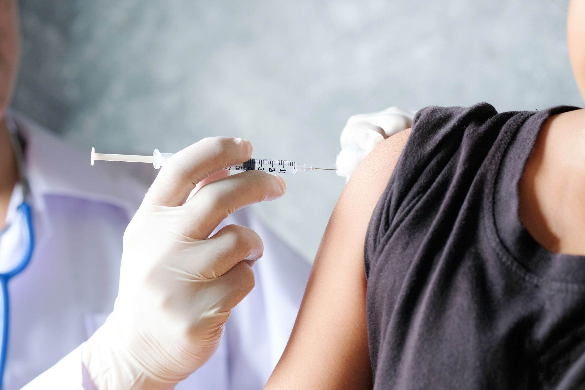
Q1. From the camera's point of view, which is nearer: the surface at (569, 123) or the cotton ball?
[a] the surface at (569, 123)
[b] the cotton ball
A1. a

Q2. Tell me how far into the scene the syringe barrel sits, measured from the camera.
[a] 35.1cm
[b] 17.4cm
A2. a

Q3. Measure how much further back the surface at (5, 218) is relative to the surface at (412, 293).
[a] 20.8cm
[b] 43.6cm
[c] 91.6cm
A3. a

Q4. Along the viewing direction, how far away is the surface at (354, 297)?
[a] 38.6cm
[b] 26.3cm
A4. b

Q5. Length of the straight line joining the syringe barrel at (266, 166) and the cotton ball at (349, 160)?
[a] 6.1cm
[b] 8.9cm
A5. a

